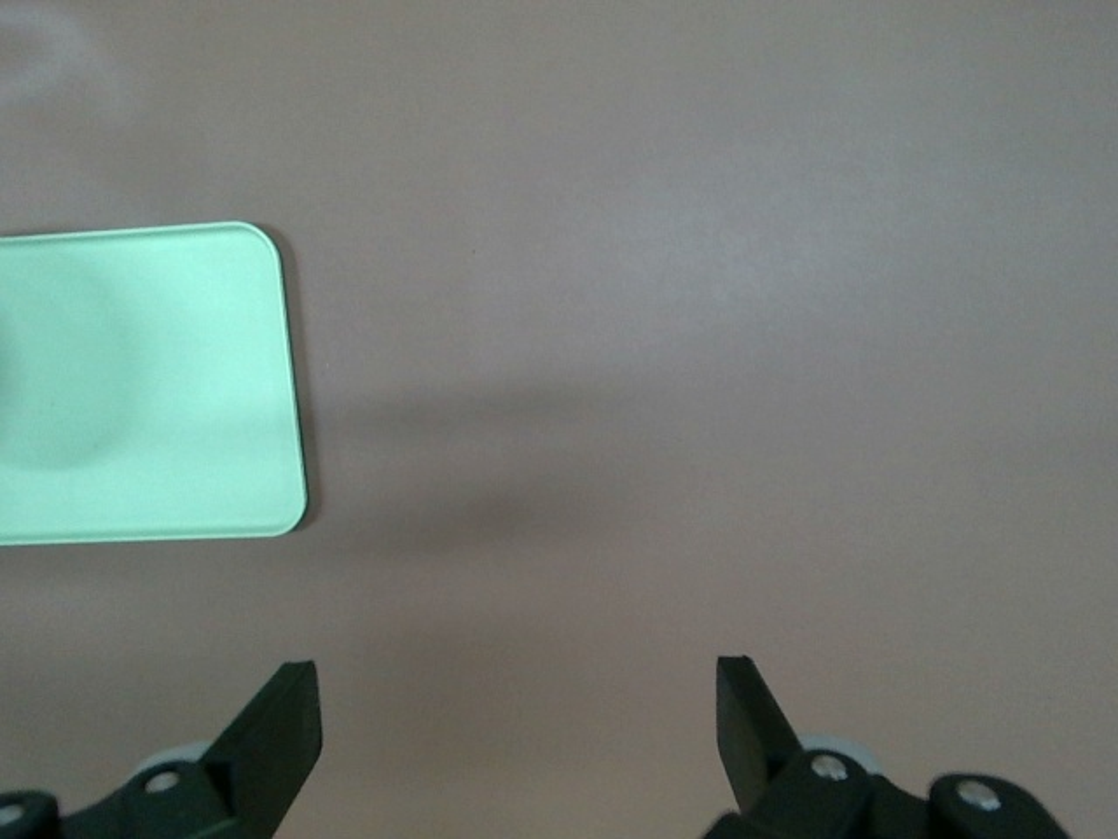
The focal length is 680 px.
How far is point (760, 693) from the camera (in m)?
0.127
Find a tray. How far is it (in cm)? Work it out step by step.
Pixel: (149, 418)
Opposite edges: (142, 229), (153, 538)
Span in the image = sqrt((153 - 142)**2 + (538 - 229)**2) = 309 px
True span ~ 26.9 cm
Depth = focal length * true span / span in the image = 680 * 26.9 / 309 = 59.2 cm
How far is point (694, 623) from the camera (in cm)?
58.2
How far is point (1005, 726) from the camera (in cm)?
57.6
